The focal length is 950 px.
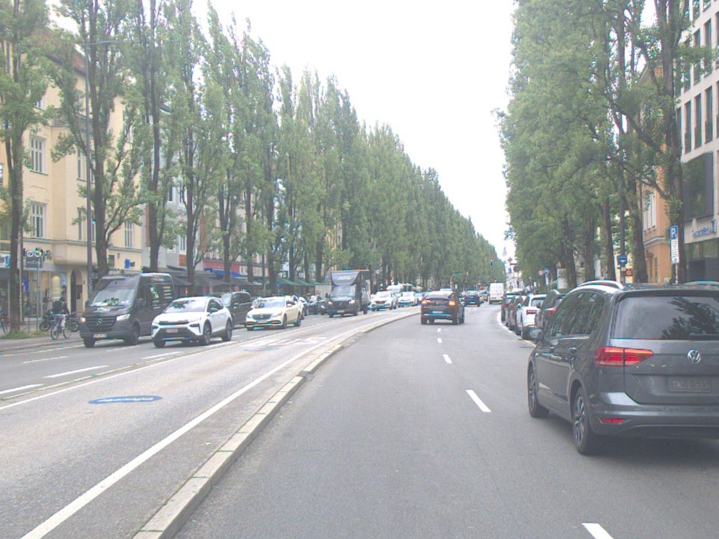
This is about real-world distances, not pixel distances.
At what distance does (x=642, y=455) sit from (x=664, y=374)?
3.20 ft

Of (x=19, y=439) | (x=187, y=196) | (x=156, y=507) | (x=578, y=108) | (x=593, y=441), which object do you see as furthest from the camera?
(x=187, y=196)

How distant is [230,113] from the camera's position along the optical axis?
7423 cm

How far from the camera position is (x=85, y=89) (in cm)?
6349

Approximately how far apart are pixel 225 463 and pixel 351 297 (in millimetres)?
58043

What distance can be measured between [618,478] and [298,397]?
660cm

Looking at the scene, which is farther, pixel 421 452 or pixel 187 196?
pixel 187 196

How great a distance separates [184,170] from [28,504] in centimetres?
6173

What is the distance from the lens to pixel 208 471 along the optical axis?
25.4 feet

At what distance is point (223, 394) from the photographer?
14027 millimetres

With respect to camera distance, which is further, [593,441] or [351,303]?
[351,303]

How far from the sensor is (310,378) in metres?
16.7

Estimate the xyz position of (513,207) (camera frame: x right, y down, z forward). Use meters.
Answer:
(12.26, -4.71, 74.82)

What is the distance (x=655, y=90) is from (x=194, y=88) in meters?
39.2

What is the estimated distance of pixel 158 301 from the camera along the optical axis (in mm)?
37887

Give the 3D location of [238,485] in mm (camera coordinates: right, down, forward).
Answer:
(-973, 1654, 7581)

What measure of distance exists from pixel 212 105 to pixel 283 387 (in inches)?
2085

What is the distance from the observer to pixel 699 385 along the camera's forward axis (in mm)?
8140

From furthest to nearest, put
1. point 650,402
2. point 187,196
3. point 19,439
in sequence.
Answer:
point 187,196, point 19,439, point 650,402

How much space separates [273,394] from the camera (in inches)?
531

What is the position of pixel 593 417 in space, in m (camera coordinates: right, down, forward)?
(2.19, 1.32, 8.73)

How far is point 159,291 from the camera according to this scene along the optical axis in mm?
38064
